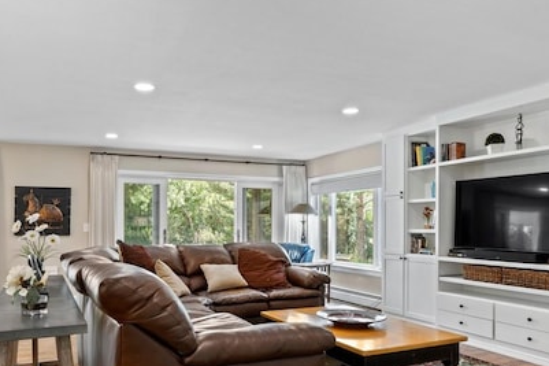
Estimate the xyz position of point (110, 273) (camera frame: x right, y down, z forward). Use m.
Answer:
(-0.72, 0.40, 1.89)

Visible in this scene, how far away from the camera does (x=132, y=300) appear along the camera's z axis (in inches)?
68.7

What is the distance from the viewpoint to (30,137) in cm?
568

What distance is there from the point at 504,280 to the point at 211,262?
2.85 metres

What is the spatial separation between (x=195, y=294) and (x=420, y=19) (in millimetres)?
3203

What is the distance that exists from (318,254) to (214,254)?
3.04 meters

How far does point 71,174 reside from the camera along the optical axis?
628cm

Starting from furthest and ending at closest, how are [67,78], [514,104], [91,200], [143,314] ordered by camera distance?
[91,200]
[514,104]
[67,78]
[143,314]

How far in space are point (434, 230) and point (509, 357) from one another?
1424mm

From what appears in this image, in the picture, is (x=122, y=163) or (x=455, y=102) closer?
(x=455, y=102)

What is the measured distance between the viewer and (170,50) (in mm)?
2989

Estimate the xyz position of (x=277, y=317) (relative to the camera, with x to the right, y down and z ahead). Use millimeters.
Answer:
(16, 1067, 3505)

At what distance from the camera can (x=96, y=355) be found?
2240 mm

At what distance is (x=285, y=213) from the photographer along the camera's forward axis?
302 inches

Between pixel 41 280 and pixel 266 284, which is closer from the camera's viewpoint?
pixel 41 280

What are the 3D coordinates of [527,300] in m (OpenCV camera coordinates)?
(2.34, 1.11, 4.32)

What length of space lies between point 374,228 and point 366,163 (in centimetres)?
95

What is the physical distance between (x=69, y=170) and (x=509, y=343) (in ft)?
18.7

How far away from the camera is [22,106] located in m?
4.20

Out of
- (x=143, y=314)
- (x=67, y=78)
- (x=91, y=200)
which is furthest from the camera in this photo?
(x=91, y=200)

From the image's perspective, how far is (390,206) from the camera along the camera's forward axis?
18.4ft

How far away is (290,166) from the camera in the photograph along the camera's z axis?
779 cm

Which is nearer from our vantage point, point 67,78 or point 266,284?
point 67,78
